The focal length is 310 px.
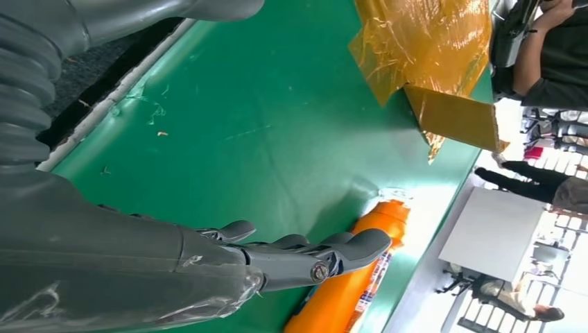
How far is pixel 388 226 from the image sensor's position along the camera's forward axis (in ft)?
1.466

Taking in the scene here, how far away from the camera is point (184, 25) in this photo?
20.8 centimetres

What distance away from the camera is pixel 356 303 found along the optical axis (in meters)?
0.419

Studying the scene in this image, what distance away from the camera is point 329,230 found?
419 millimetres

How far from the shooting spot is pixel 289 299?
1.383 ft
